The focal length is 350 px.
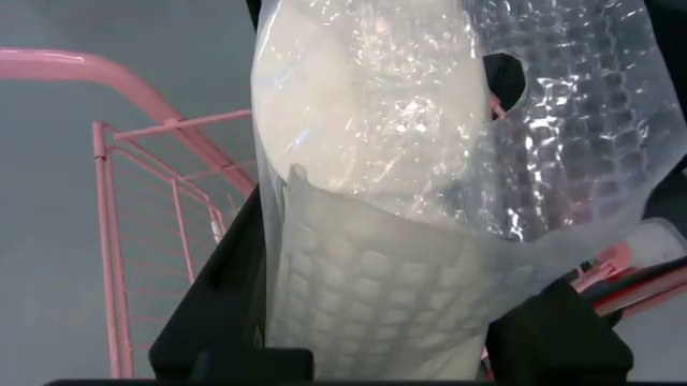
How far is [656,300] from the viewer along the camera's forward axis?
1.765 ft

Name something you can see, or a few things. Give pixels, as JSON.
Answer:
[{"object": "pack", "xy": [365, 139]}, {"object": "cart rail", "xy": [64, 64]}]
